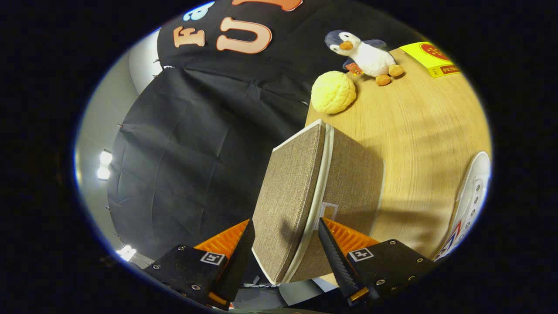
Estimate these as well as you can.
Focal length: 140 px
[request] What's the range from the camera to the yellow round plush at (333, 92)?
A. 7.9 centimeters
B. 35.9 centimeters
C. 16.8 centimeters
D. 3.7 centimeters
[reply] B
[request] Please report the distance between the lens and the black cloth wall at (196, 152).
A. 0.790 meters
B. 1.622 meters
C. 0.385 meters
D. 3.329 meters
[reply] A
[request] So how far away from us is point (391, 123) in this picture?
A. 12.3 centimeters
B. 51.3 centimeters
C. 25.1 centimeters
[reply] C
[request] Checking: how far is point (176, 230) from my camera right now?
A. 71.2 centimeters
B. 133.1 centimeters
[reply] A
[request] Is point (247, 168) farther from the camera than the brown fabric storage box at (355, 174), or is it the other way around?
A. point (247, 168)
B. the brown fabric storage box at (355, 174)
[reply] A
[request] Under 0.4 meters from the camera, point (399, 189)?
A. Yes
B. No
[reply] A
